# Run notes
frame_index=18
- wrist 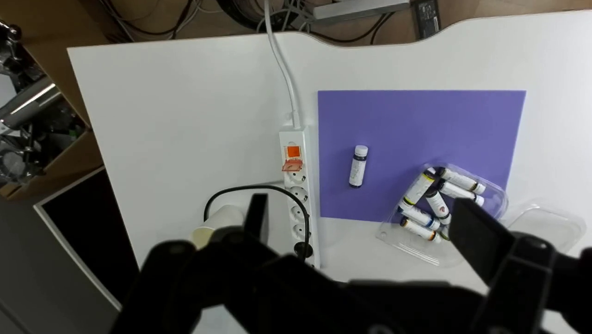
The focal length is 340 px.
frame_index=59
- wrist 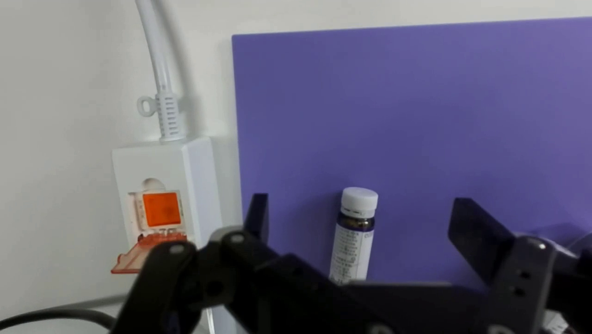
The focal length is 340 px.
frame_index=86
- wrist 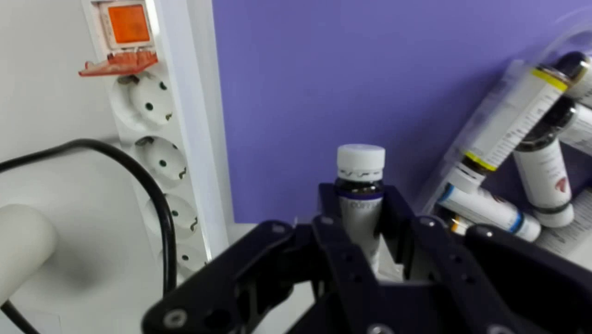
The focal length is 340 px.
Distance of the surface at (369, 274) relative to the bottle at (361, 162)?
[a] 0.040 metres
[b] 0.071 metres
[b] 0.071 metres
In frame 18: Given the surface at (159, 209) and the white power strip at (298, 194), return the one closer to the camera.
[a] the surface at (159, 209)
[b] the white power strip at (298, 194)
[b] the white power strip at (298, 194)
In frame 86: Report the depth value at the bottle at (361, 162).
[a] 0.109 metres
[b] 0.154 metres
[b] 0.154 metres
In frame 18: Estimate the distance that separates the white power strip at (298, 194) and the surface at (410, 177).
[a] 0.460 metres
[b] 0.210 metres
[b] 0.210 metres
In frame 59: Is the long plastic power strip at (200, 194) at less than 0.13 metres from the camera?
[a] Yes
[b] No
[b] No
